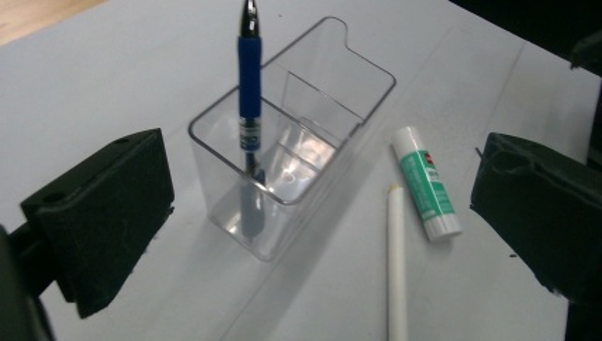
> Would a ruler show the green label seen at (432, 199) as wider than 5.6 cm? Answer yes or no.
No.
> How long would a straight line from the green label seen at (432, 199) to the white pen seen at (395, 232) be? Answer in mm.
About 39 mm, straight-line.
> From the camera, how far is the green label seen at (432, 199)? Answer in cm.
Around 23.7 cm.
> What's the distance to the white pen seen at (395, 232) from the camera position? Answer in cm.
Its depth is about 23.2 cm.
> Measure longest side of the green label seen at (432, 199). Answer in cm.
That's around 5.4 cm.
